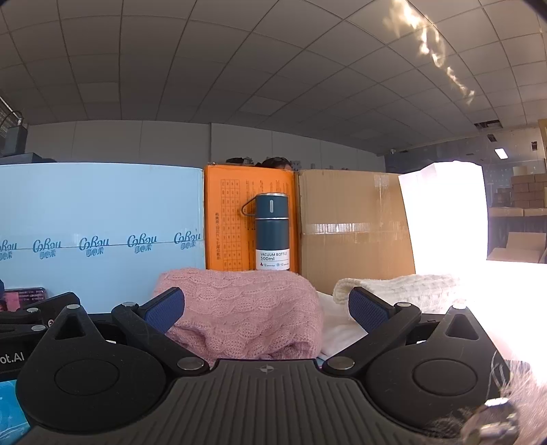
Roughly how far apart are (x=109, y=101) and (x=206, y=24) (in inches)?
76.41

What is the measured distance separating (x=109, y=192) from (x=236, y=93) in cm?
320.6

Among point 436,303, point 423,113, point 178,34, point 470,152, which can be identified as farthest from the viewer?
point 470,152

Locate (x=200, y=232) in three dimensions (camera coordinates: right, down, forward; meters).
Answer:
(-0.120, 0.009, 0.469)

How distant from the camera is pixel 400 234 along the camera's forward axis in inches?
21.71

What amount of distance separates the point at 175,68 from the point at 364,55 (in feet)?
6.770

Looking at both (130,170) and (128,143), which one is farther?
(128,143)

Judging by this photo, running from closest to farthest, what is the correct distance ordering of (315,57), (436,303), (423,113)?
(436,303) → (315,57) → (423,113)

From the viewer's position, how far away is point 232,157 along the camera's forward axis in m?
4.171

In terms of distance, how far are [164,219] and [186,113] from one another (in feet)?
12.182

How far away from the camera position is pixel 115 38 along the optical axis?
155.7 centimetres

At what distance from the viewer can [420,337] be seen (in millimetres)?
76

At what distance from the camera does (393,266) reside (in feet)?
1.802

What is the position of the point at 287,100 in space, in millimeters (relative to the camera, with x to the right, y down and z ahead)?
(324, -1801, 3278)

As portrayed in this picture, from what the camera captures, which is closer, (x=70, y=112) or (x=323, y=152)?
(x=70, y=112)

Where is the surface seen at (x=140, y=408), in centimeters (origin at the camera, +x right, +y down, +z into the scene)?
(-2.5, 3.7, 3.8)

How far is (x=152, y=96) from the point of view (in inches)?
111.95

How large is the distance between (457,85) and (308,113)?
2.375m

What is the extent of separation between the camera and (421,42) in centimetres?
164.5

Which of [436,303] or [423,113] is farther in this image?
[423,113]

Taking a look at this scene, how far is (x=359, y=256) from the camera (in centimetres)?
53.9

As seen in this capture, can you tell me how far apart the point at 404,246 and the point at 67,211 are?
2.296 feet

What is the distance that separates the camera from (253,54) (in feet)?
7.209
